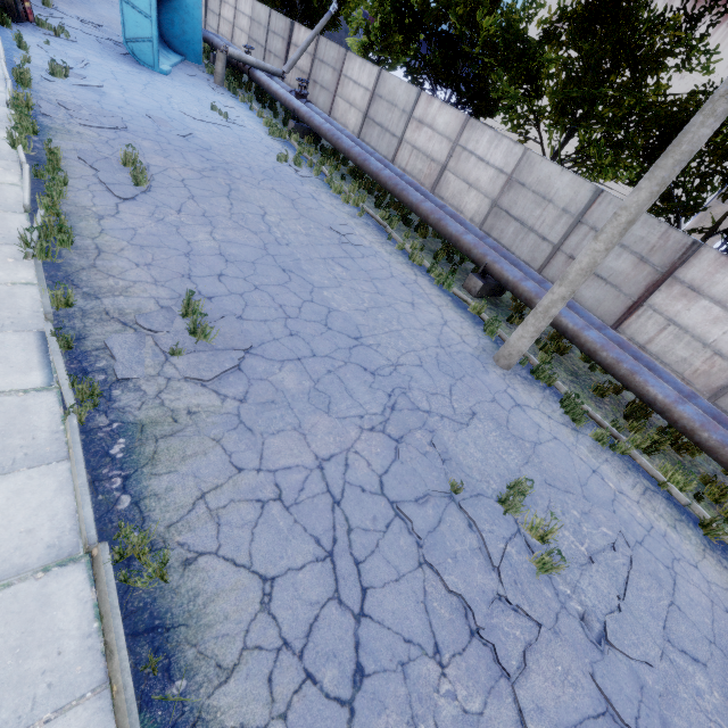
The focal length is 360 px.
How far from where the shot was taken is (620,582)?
512 centimetres

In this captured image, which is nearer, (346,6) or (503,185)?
(503,185)

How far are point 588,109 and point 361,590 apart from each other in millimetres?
15823

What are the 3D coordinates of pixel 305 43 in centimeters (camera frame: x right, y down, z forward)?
(-305, -1669, 1897)

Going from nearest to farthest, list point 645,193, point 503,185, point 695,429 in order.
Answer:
point 645,193 → point 695,429 → point 503,185

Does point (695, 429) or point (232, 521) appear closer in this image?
point (232, 521)

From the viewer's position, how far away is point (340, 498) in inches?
176

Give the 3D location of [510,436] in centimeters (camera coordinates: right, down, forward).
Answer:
(261, 129, 649)

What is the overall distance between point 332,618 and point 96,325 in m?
4.69

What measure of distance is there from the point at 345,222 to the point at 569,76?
29.2 ft

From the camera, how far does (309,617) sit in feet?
11.3

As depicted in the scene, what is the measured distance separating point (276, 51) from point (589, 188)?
2136 cm

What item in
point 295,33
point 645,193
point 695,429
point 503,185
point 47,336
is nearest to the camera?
point 47,336

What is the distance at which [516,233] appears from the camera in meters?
12.6

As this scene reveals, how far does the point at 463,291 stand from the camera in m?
10.9

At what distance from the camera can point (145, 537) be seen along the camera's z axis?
10.7 ft

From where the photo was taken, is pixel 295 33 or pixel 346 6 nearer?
pixel 295 33

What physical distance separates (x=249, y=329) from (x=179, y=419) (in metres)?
2.10

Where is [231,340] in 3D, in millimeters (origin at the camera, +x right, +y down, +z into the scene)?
(-2063, -363, 5668)

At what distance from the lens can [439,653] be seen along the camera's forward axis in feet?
12.0

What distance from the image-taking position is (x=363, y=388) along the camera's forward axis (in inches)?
239

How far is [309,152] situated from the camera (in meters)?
15.4

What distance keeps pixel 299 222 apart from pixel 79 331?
6.60 meters
